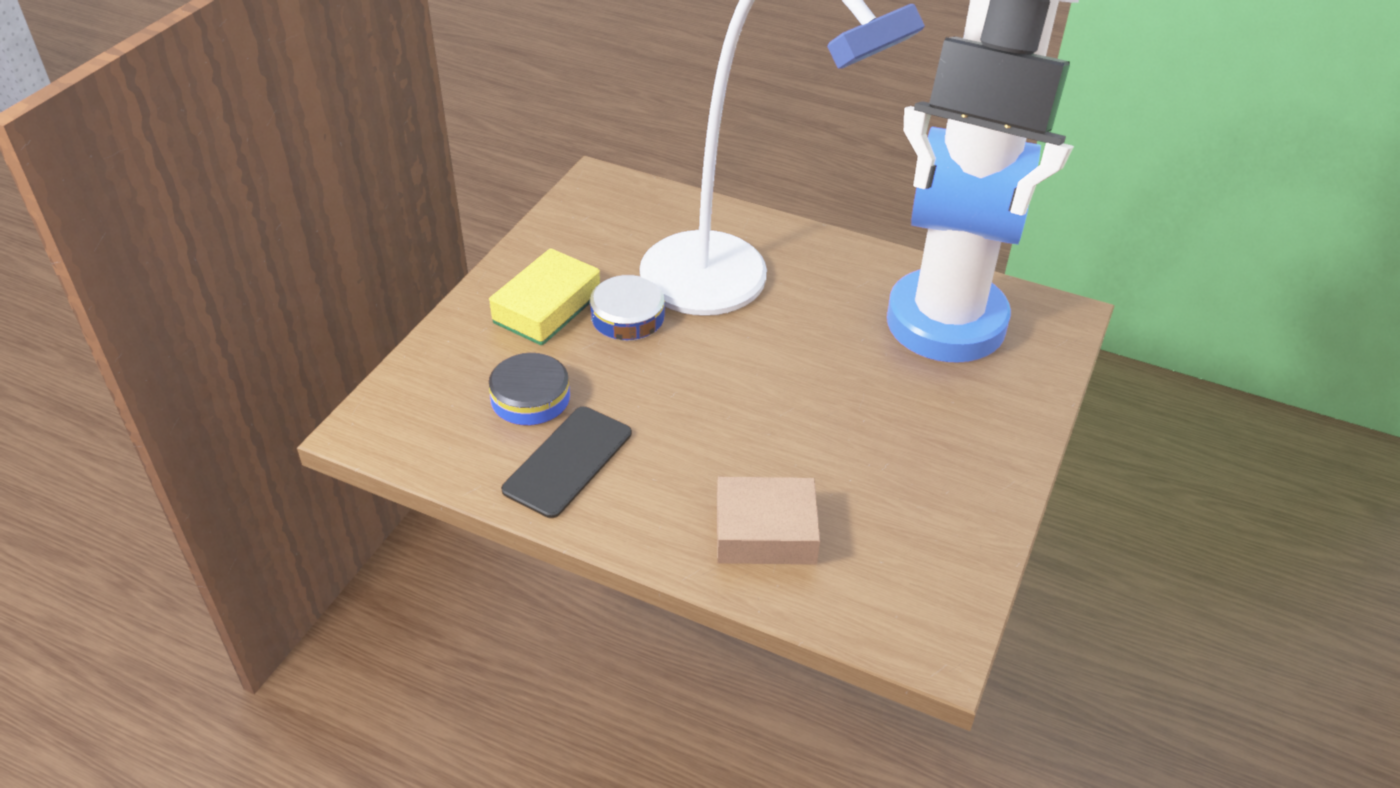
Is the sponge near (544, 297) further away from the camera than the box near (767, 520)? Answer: Yes.
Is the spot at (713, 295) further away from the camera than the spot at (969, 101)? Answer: Yes.
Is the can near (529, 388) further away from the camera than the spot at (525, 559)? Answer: No.
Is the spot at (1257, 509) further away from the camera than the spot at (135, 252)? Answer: Yes.
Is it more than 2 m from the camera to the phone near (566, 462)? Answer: No.
